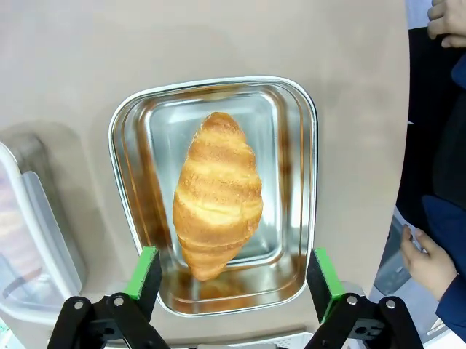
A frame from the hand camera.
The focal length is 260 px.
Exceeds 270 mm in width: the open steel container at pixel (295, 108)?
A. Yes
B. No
B
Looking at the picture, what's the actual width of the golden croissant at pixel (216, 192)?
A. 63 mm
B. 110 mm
A
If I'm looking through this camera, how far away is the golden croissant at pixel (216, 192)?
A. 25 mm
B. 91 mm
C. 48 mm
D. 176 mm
D
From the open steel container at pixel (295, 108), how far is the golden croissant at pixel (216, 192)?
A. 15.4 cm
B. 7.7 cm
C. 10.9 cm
B
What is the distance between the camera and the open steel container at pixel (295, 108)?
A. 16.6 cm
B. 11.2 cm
A
